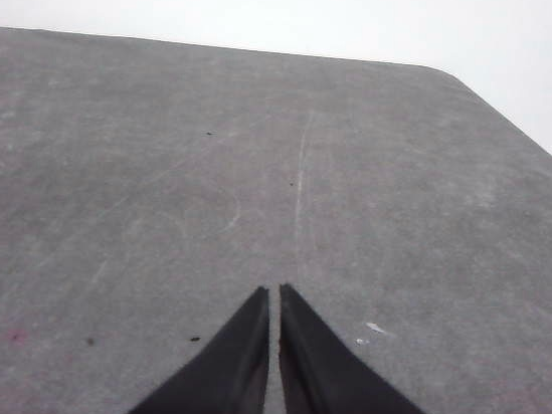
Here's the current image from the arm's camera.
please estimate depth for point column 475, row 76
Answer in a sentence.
Point column 475, row 76 sits about 72.2 cm away.

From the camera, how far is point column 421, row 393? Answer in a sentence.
It's about 23.8 cm away.

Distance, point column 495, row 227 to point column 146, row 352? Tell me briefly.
About 28.6 cm apart.

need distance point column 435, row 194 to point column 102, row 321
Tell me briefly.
About 29.2 cm apart.

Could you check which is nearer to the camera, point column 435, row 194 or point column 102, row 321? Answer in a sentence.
Point column 102, row 321 sits closer.

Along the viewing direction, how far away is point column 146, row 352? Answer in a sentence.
The depth is 23.7 cm.

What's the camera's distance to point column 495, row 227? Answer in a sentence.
It's roughly 37.3 cm from the lens.

